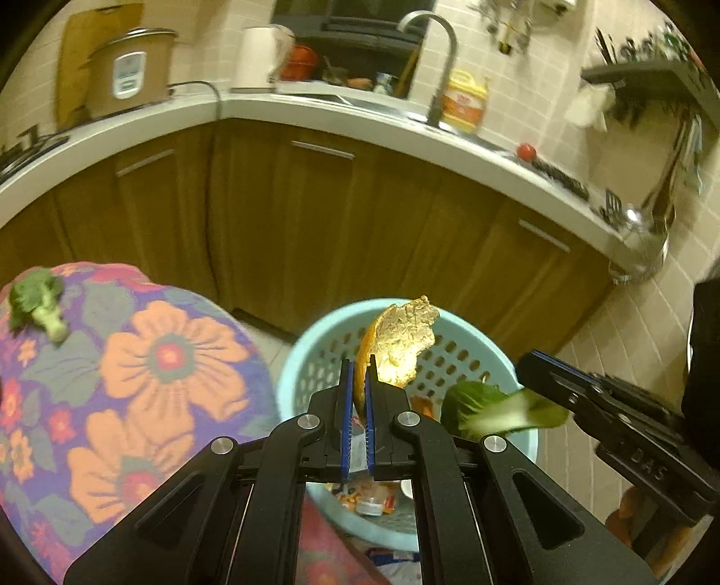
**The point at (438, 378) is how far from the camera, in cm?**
37.2

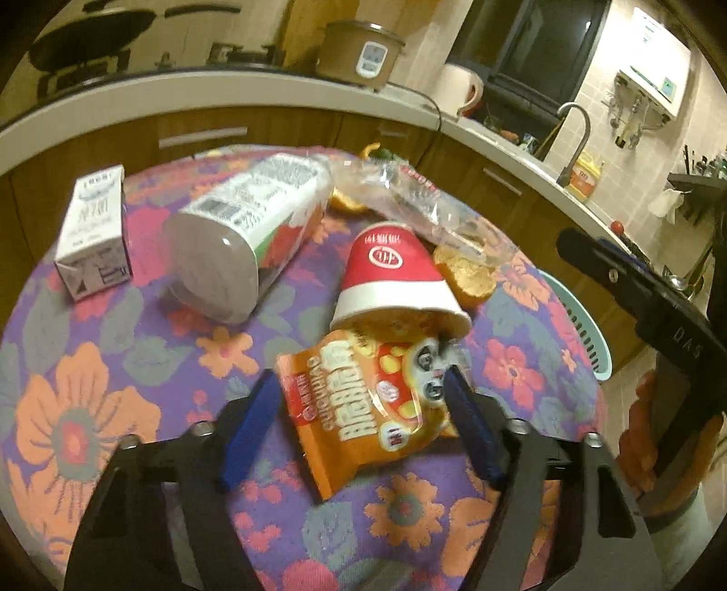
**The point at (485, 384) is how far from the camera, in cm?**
18.0

